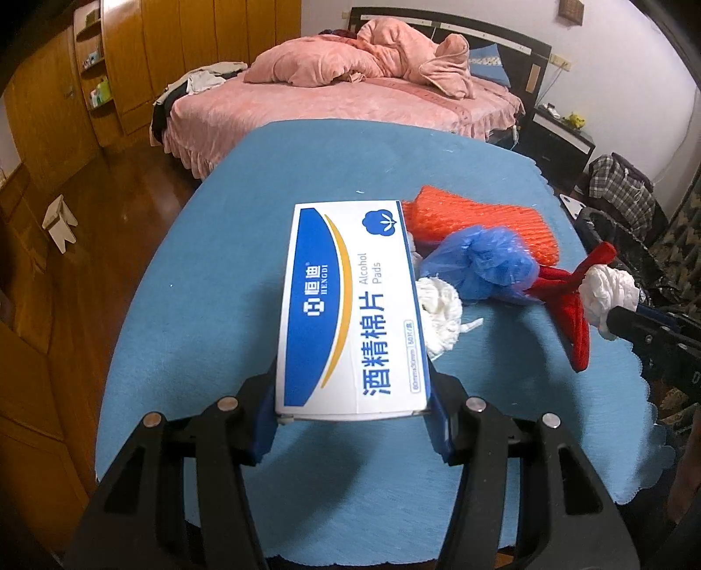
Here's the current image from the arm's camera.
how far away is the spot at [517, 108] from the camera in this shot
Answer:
1297 mm.
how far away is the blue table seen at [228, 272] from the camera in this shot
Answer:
232 mm.
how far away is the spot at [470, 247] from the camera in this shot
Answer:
173 mm.
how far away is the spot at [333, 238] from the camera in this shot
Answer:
120 mm.
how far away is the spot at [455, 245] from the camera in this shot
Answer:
178 mm.
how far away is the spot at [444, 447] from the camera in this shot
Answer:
65 mm.
